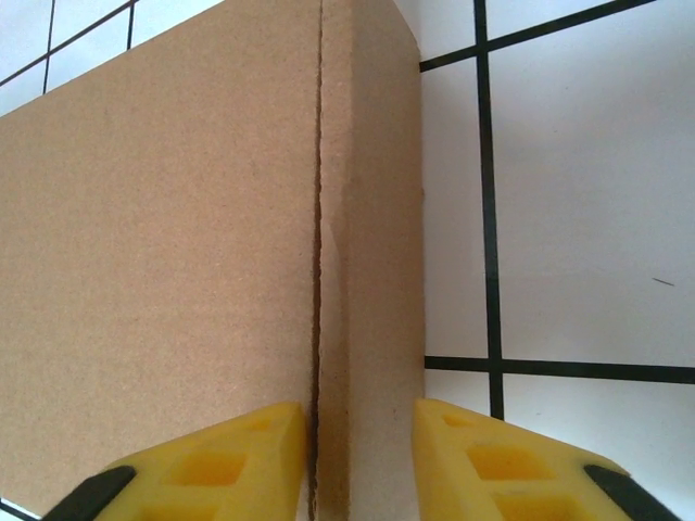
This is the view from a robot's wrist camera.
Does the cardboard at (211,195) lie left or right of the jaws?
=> Pretty sure it's left.
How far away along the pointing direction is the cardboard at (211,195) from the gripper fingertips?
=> 0.044 metres more.
